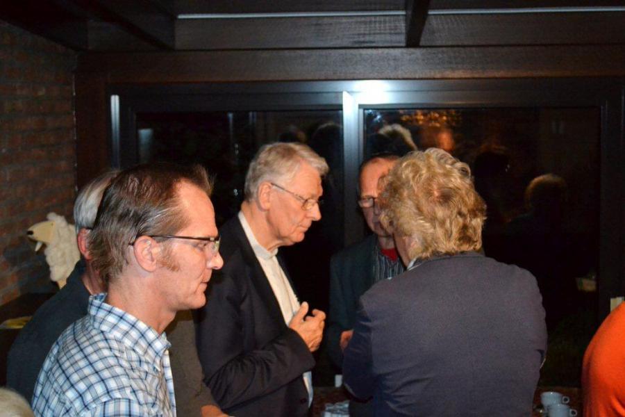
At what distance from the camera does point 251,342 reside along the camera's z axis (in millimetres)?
2354

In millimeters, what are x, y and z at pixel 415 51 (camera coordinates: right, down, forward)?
(529, -807, 3977)

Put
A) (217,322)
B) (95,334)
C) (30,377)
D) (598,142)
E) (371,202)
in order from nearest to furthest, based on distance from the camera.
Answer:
(95,334), (30,377), (217,322), (371,202), (598,142)

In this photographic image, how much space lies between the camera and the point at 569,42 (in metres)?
3.87

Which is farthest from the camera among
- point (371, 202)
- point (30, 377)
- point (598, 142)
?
point (598, 142)

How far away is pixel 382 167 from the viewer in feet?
9.90

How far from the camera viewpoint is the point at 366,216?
3.05 metres

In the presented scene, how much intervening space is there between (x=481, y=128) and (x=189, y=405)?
8.67 feet

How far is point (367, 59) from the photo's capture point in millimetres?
3982

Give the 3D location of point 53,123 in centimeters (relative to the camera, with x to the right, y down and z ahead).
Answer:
(-126, -42, 378)

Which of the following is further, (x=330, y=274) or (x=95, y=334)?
(x=330, y=274)

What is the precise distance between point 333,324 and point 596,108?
6.53 ft

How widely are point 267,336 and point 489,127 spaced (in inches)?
86.9

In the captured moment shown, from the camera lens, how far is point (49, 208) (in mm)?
3732

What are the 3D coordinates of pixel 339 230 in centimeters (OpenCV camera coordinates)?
(15, 12, 425)

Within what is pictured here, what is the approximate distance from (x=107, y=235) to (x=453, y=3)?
8.32ft

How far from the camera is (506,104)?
400 centimetres

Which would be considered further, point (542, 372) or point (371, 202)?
point (542, 372)

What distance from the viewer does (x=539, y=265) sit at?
167 inches

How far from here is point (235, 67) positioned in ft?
13.2

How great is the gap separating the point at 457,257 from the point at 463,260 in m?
0.02

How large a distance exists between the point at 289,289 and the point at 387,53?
5.77 feet

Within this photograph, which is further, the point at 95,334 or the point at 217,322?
the point at 217,322
